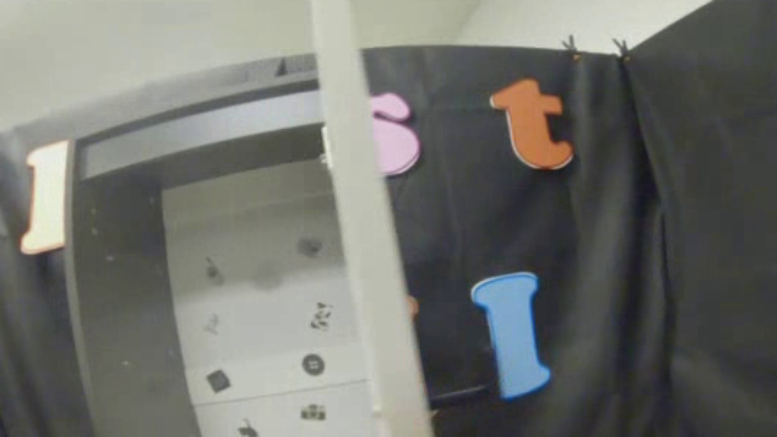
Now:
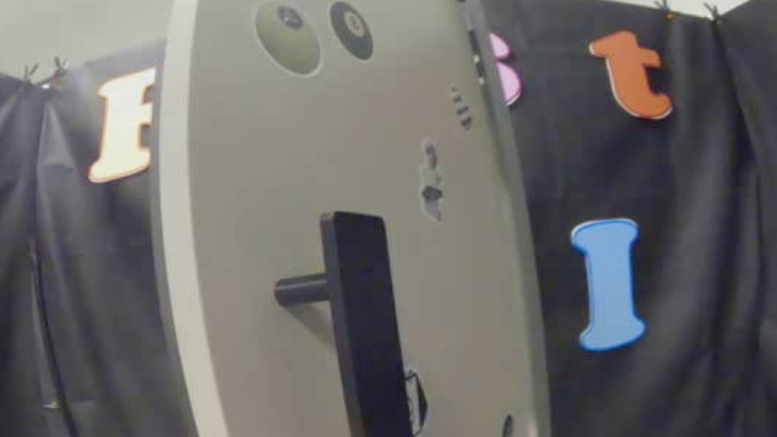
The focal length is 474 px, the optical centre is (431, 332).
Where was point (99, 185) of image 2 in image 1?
[30, 256]
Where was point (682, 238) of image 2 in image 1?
[585, 285]
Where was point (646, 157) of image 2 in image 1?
[545, 207]
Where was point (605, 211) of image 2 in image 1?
[505, 267]
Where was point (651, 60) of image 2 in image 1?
[553, 106]
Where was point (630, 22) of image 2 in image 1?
[534, 68]
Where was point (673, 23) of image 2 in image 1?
[579, 65]
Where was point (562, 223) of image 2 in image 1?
[461, 282]
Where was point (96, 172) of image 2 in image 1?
[26, 244]
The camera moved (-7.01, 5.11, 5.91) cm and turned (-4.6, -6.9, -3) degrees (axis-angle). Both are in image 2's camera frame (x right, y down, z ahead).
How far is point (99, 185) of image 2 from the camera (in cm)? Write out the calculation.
In image 1: (30, 256)
Lens distortion: too large to triangulate
Estimated depth ≈ 74.0 cm
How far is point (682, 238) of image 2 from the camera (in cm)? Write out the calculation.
In image 1: (585, 285)
Lens distortion: too large to triangulate
Estimated depth ≈ 92.3 cm
